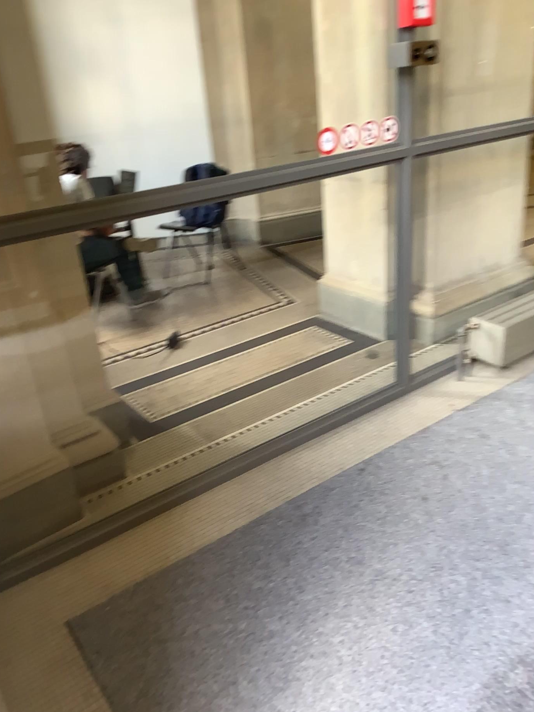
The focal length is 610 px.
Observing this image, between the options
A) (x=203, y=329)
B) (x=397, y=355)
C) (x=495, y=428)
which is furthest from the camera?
(x=203, y=329)

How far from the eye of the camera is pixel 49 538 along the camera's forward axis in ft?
7.31

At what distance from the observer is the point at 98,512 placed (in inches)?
93.7

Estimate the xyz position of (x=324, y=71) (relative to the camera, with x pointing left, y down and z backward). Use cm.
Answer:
(-32, -159, -344)

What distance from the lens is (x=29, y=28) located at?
2.17 meters

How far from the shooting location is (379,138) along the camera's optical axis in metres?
2.49

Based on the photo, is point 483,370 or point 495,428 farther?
point 483,370

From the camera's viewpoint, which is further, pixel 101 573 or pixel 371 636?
pixel 101 573

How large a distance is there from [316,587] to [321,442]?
0.83 metres

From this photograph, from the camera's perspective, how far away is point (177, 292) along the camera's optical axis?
16.1 feet

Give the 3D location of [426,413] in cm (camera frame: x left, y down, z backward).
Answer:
(-73, 27, -283)

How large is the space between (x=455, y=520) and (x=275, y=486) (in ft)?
2.28

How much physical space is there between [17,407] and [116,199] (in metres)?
0.82

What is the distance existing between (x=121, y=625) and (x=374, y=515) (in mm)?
935

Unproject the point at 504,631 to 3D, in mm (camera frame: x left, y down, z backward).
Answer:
(-669, 775, -1731)

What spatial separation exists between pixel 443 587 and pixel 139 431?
5.29 ft

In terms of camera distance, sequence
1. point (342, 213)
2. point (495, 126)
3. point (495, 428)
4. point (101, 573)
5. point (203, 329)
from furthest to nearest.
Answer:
point (203, 329), point (342, 213), point (495, 126), point (495, 428), point (101, 573)

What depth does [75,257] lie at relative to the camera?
2575 millimetres

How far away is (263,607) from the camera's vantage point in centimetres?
188

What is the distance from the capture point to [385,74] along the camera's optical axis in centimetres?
313

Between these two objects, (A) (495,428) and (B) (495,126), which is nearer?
(A) (495,428)

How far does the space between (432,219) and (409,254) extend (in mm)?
712

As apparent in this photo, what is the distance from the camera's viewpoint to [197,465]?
2.56 meters
